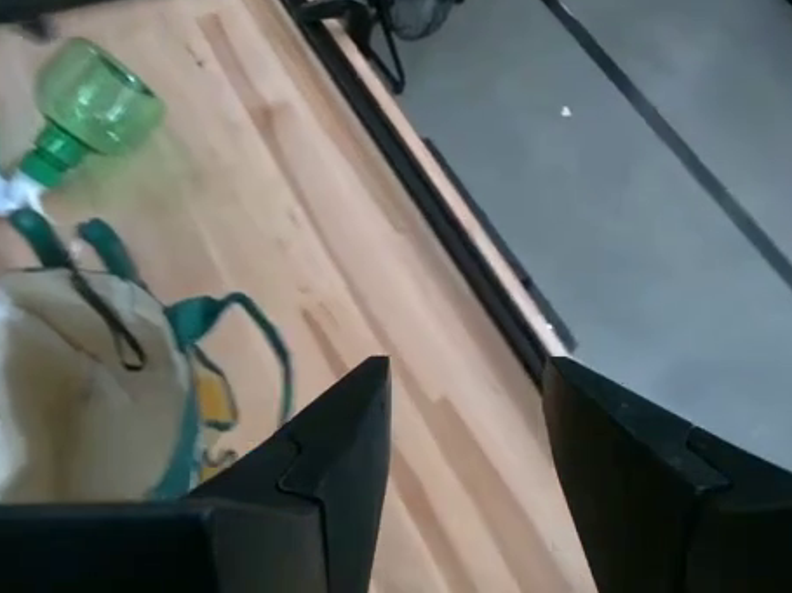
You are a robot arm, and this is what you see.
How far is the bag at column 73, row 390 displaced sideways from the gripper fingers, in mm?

left by 246

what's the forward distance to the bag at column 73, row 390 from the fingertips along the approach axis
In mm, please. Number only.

230

